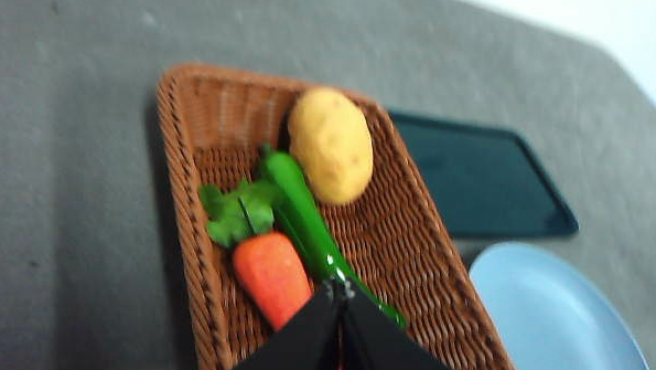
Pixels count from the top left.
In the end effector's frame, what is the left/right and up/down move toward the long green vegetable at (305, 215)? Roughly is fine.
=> Left by 0.02 metres and down by 0.07 metres
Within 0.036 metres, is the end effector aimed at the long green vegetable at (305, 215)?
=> No
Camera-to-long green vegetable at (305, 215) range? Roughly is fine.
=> 0.35 metres
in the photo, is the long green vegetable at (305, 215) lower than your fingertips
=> No
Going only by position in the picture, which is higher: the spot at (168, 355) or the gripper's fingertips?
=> The gripper's fingertips
